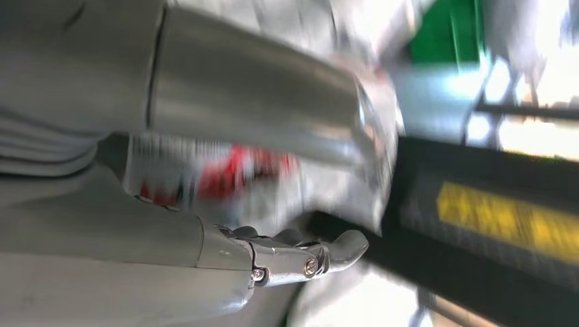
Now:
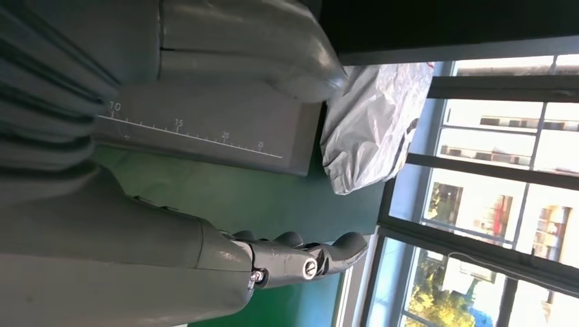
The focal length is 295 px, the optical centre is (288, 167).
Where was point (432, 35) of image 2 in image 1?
[426, 280]
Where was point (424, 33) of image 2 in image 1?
[417, 273]
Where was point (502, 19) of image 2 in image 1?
[508, 305]
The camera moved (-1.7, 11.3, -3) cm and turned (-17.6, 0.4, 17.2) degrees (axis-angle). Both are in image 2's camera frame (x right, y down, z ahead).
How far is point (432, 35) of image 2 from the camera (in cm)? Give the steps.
Match in image 1: (426, 280)
Lens distortion: small
With the camera's turn undone = (426, 280) rotated by (17.6, -0.4, -17.2) degrees = (430, 143)
Disparity in y = 143 - 35 = 108 px
Pixels from centre = 143 - 167 = -24 px
Depth = (focal length · move down - pixels from centre · move ahead) / disparity = (295 · 11.3 - (-24) · (-3)) / 108 = (3333.5 - 72) / 108 = 3261.5 / 108 = 30.2 cm
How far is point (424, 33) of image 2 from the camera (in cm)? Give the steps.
Match in image 1: (417, 273)
Lens distortion: small
With the camera's turn undone = (417, 273) rotated by (17.6, -0.4, -17.2) degrees = (421, 139)
Disparity in y = 139 - 33 = 106 px
Pixels from centre = 139 - 167 = -28 px
Depth = (focal length · move down - pixels from centre · move ahead) / disparity = (295 · 11.3 - (-28) · (-3)) / 106 = (3333.5 - 84) / 106 = 3249.5 / 106 = 30.7 cm
